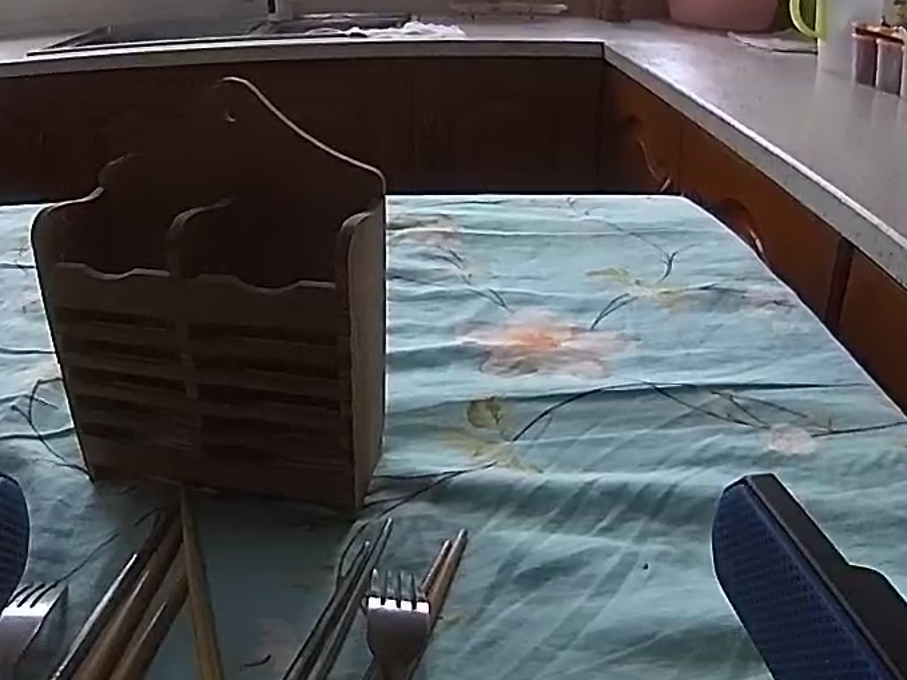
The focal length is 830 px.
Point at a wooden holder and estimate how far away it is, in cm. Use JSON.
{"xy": [211, 289], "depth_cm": 32.9}
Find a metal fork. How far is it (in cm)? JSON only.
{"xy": [397, 615], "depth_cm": 27.9}
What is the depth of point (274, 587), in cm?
31.6
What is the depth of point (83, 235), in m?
0.369
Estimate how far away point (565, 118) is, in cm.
149.5
